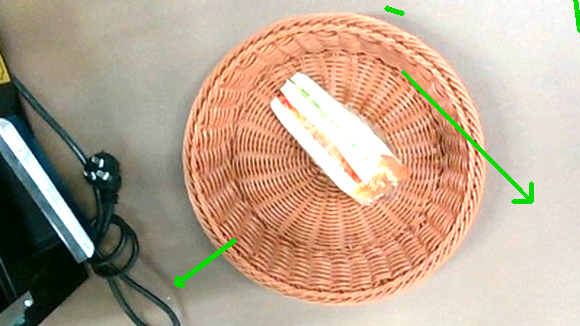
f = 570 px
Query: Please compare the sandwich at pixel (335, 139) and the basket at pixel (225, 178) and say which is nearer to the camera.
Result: the sandwich
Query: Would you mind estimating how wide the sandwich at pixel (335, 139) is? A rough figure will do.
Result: 6 cm
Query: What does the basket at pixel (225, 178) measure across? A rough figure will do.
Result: 29 cm
